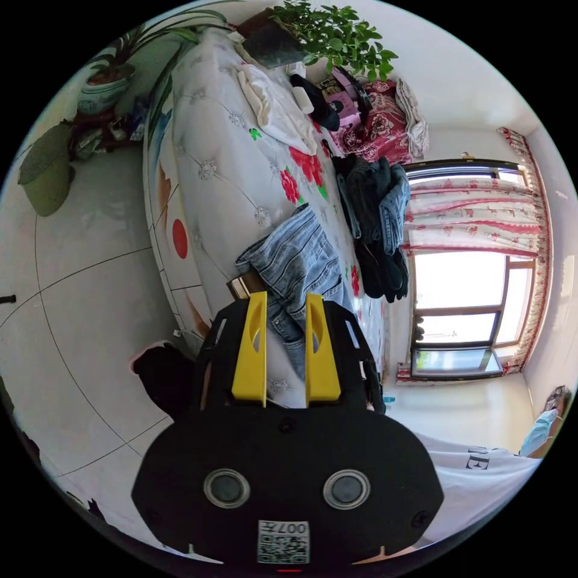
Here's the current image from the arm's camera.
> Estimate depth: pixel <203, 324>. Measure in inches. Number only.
20.6
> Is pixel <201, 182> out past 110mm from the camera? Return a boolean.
true
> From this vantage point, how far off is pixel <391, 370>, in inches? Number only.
122.5
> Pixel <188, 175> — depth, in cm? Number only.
28.2
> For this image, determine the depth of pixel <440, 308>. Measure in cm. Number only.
239.9
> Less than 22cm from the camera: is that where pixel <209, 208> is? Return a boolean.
false
